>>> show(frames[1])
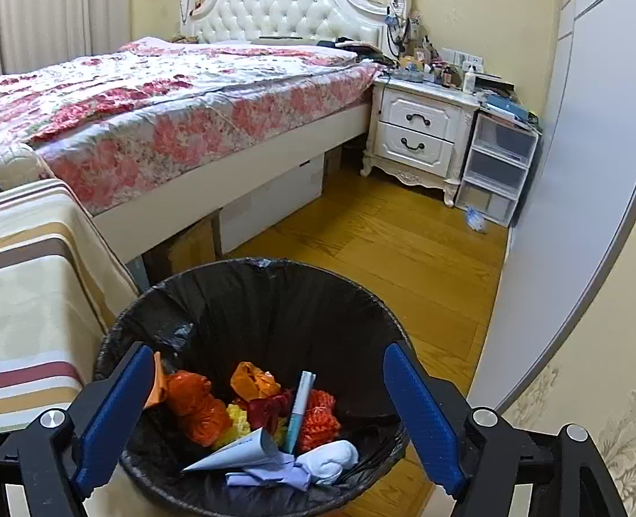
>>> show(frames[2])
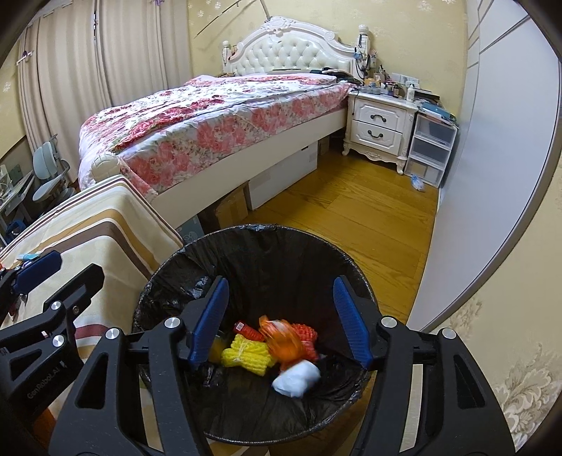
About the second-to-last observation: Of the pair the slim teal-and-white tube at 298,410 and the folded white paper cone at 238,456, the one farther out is the slim teal-and-white tube.
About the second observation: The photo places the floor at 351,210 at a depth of 47.2 inches.
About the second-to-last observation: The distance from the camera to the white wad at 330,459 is 11.1 inches.
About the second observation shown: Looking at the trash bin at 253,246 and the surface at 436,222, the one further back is the surface at 436,222.
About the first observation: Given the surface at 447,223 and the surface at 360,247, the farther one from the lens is the surface at 447,223.
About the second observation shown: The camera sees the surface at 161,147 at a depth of 23.0 inches.
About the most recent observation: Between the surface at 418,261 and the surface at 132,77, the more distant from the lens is the surface at 132,77.
